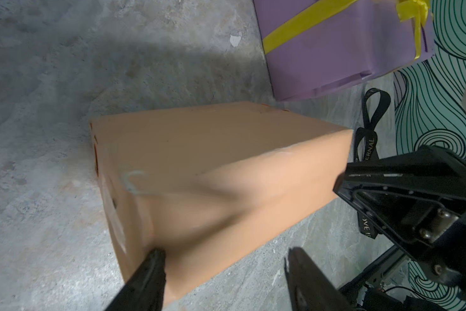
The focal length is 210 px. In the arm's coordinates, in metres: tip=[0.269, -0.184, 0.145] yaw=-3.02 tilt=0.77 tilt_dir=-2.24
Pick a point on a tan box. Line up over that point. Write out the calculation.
Tan box: at (211, 177)
Going straight down, the gripper lands at: (210, 243)
Offset right in the picture ≈ -0.002 m
Offset up in the picture ≈ 0.032 m
Picture right, in the arm's axes = (cos(yaw), sin(yaw)) = (cos(-3.02), sin(-3.02)) = (-0.993, -0.121)
Picture up, in the arm's axes = (-sin(yaw), cos(yaw)) = (0.121, -0.993)
Move = offset right × picture right + offset up × picture up = -0.002 × (-0.993, -0.121) + 0.032 × (0.121, -0.993) = (0.006, -0.032) m
Target = tip + move = (0.269, -0.184) + (0.006, -0.032) = (0.275, -0.216) m
Length of the move = √(0.006² + (-0.032)²) = 0.033 m
Lined up already (within 0.02 m)? 0.033 ≥ 0.02, so no
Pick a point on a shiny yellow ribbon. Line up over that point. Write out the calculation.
Shiny yellow ribbon: at (414, 0)
Going straight down, the gripper lands at: (210, 243)
Offset right in the picture ≈ 0.273 m
Offset up in the picture ≈ 0.208 m
Picture right, in the arm's axes = (cos(yaw), sin(yaw)) = (cos(-3.02), sin(-3.02)) = (-0.993, -0.121)
Picture up, in the arm's axes = (-sin(yaw), cos(yaw)) = (0.121, -0.993)
Move = offset right × picture right + offset up × picture up = 0.273 × (-0.993, -0.121) + 0.208 × (0.121, -0.993) = (-0.246, -0.240) m
Target = tip + move = (0.269, -0.184) + (-0.246, -0.240) = (0.023, -0.424) m
Length of the move = √((-0.246)² + (-0.240)²) = 0.344 m
Lined up already (within 0.02 m)? 0.344 ≥ 0.02, so no
